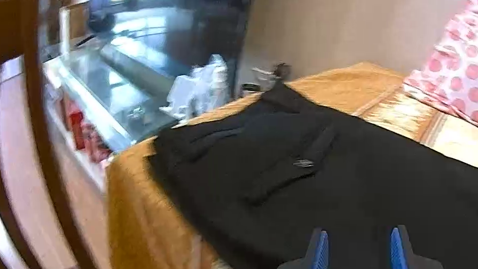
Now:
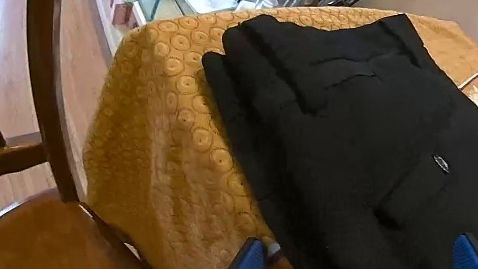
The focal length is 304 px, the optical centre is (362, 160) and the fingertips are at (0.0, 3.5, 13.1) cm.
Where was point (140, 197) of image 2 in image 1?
out of view
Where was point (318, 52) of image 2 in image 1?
[198, 134]
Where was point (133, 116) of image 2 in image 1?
[127, 215]
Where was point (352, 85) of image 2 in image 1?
[221, 145]
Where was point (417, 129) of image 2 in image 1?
[281, 150]
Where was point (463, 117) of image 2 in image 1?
[335, 128]
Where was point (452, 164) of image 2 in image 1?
[316, 165]
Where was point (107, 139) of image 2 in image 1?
[120, 240]
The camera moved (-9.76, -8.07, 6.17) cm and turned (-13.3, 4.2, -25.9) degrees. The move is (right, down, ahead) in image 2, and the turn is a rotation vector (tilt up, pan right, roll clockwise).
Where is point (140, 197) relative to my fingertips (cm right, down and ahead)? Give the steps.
In image 1: out of view, so can't triangulate
Depth by eye ≈ 20.7 cm
Right of the camera ≈ -18.9 cm
Down from the camera ≈ 3.2 cm
From the fingertips = (right, down, depth) − fingertips = (-18.9, 3.2, 20.7) − (0.0, 3.5, 13.1) = (-18.9, -0.3, 7.6) cm
Between the fingers? no
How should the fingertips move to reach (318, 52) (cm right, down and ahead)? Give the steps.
In image 1: (198, 134)
Lens distortion: too large to triangulate
Depth by eye ≈ 14.5 cm
Right of the camera ≈ -2.2 cm
Down from the camera ≈ -5.4 cm
From the fingertips = (right, down, depth) − fingertips = (-2.2, -5.4, 14.5) − (0.0, 3.5, 13.1) = (-2.2, -8.9, 1.4) cm
Between the fingers? no
